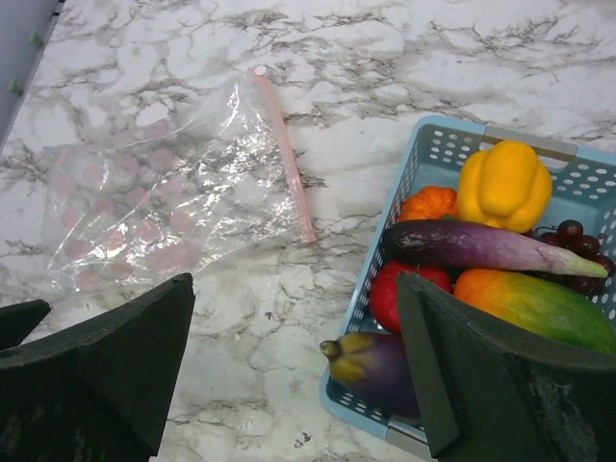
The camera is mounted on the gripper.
The point at (389, 354) lies at roughly 11.8 inches from the camera.
The depth of the point at (132, 23) is 24.4 inches.
The Euclidean distance from the point at (327, 376) to the point at (132, 23) measures 25.1 inches.
The camera sees the point at (327, 376) at a depth of 13.0 inches.
From where the picture was taken, the point at (430, 152) is about 16.4 inches away.
The point at (512, 283) is at a depth of 11.8 inches.
